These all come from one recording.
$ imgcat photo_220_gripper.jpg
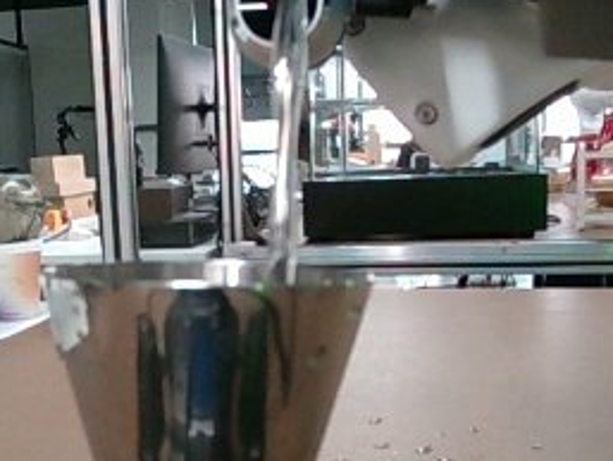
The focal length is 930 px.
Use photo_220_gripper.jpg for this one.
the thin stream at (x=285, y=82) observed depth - 18cm
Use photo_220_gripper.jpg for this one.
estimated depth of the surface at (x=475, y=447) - 59cm
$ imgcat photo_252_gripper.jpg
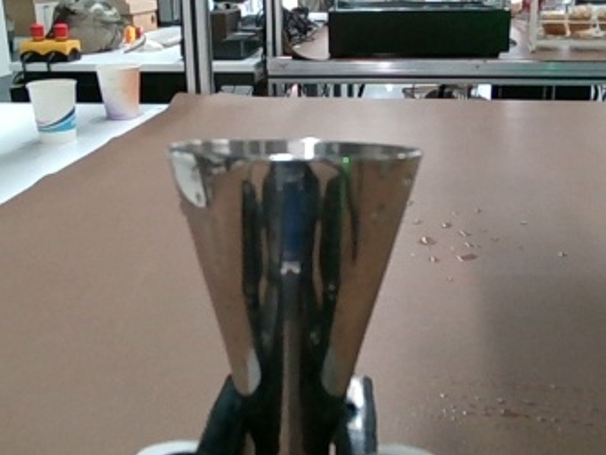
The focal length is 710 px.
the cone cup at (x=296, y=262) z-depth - 11cm
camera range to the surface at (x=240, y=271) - 11cm
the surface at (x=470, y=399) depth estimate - 39cm
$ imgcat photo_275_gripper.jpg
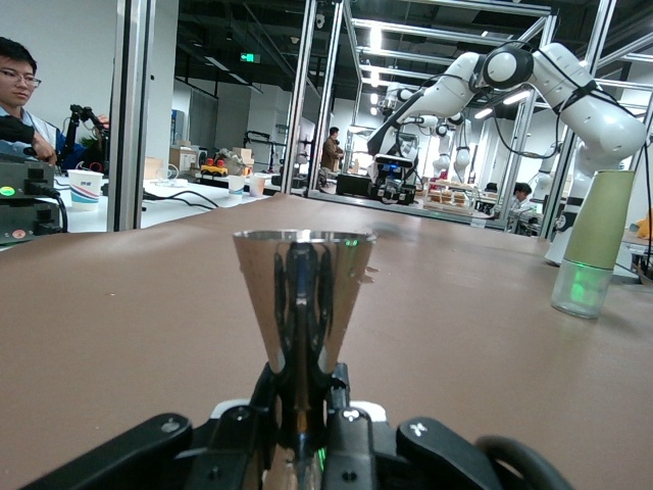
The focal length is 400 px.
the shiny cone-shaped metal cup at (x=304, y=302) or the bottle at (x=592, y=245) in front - the shiny cone-shaped metal cup
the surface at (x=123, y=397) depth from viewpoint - 27cm
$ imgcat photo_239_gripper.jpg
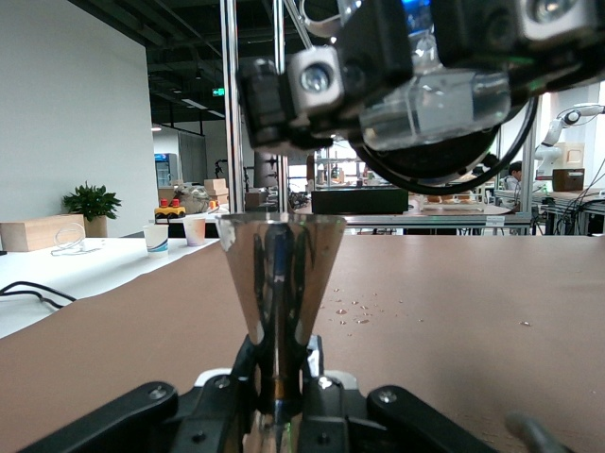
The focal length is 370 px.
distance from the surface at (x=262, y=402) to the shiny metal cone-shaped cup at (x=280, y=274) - 5cm
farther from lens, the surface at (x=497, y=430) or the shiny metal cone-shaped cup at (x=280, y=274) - the surface at (x=497, y=430)
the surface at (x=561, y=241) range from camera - 103cm
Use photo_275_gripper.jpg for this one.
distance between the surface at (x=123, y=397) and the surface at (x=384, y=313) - 32cm
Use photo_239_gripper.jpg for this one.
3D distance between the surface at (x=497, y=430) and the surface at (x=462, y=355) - 12cm
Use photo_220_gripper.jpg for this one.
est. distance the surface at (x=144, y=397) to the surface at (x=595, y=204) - 214cm
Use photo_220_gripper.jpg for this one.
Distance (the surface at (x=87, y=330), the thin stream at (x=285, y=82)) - 8cm
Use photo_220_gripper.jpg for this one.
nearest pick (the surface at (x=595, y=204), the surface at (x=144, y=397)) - the surface at (x=144, y=397)
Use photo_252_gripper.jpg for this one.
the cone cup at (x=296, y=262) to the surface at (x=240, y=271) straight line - 1cm
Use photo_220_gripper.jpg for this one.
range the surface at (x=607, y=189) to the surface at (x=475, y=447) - 162cm
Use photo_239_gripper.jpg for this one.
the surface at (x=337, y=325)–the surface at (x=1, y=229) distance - 119cm
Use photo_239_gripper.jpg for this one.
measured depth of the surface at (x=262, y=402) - 13cm
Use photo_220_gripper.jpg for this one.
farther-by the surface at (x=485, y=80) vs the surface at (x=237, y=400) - 13cm
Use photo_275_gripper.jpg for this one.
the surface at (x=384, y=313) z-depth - 51cm
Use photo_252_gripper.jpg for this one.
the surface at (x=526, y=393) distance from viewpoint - 39cm
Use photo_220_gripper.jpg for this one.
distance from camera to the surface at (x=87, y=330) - 11cm
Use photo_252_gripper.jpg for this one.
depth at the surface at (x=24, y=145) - 101cm
